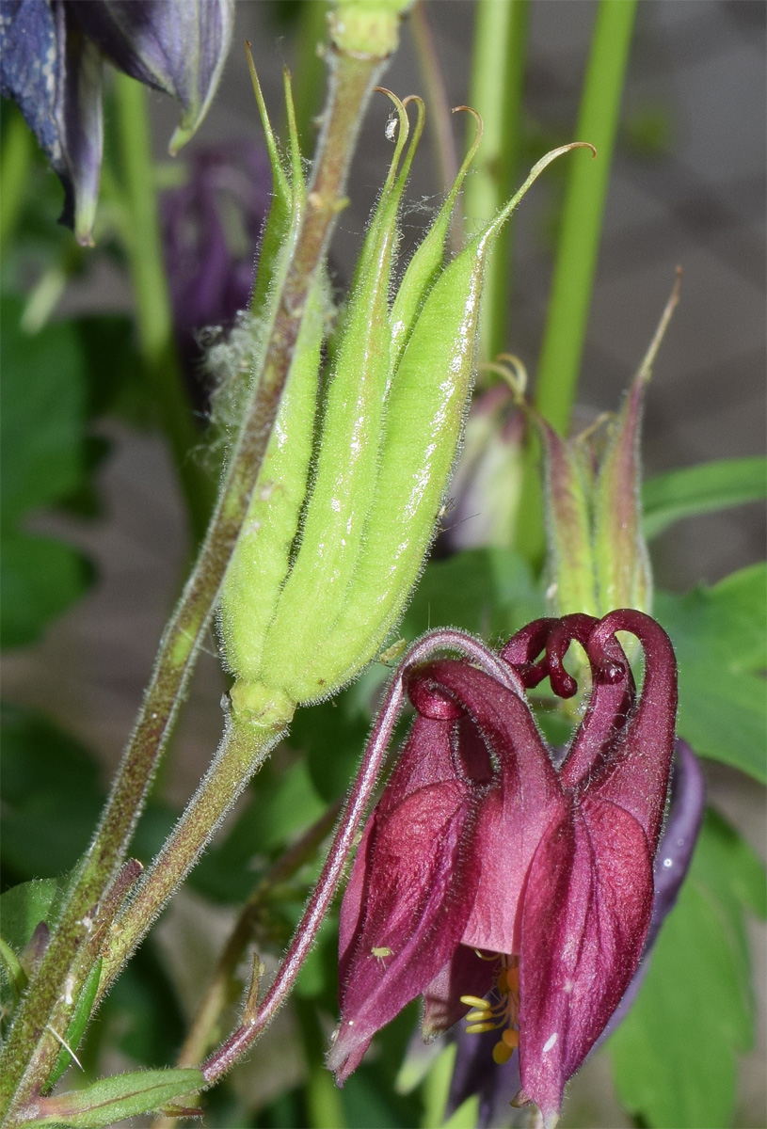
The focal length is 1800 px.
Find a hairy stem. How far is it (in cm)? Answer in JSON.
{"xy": [348, 839], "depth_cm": 11.5}
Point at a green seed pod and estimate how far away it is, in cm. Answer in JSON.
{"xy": [281, 453], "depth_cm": 11.6}
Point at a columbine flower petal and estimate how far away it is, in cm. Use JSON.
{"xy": [404, 893], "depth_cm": 11.6}
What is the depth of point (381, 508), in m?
0.12
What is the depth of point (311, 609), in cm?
11.4
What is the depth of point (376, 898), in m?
0.12
